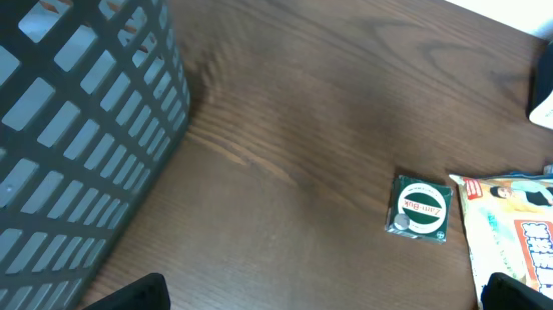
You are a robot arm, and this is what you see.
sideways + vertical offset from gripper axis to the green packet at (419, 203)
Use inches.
4.2 inches to the right, 4.4 inches down.
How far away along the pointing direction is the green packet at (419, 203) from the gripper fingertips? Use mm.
~238 millimeters.
